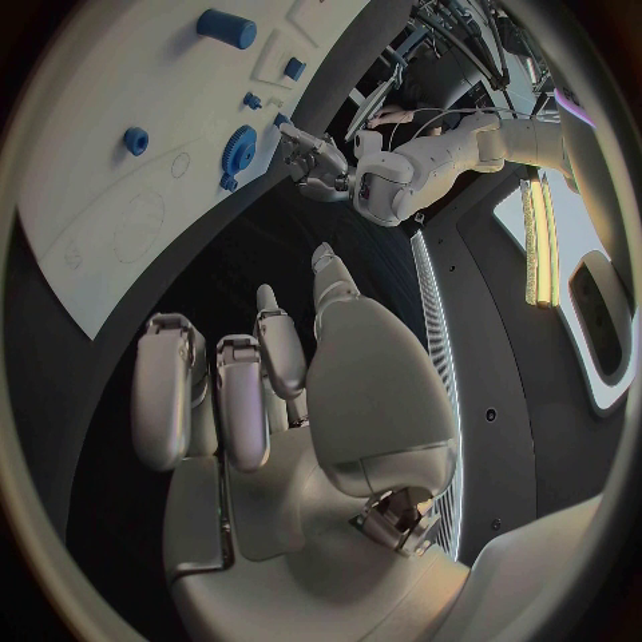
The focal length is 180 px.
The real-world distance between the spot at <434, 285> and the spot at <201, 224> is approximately 2.38 meters.
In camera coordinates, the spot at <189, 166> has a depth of 0.13 meters.
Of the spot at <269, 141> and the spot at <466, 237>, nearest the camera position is the spot at <269, 141>.
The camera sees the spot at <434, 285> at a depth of 1.94 meters.
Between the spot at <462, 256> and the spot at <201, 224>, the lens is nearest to the spot at <201, 224>.
